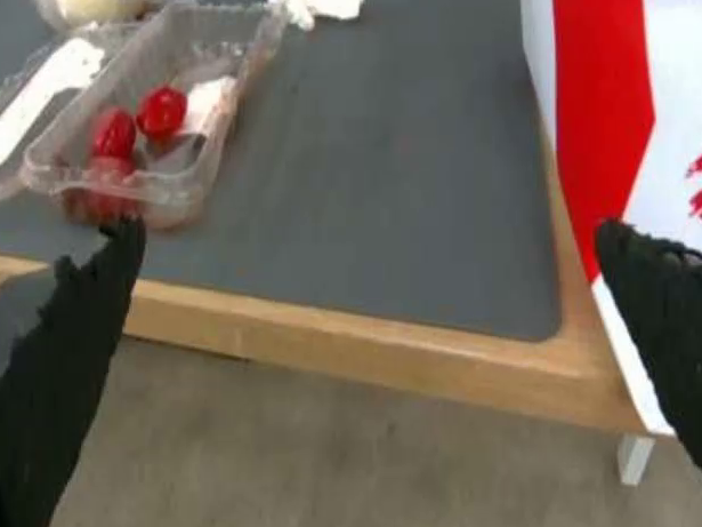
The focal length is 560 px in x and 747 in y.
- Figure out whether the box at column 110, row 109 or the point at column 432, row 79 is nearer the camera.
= box at column 110, row 109
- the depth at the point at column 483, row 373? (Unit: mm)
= 254
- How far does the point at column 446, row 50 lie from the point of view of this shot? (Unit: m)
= 0.442
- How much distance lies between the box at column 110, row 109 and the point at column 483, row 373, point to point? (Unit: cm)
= 24.9
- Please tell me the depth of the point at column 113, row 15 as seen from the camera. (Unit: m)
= 0.473
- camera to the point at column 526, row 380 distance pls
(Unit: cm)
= 25.0
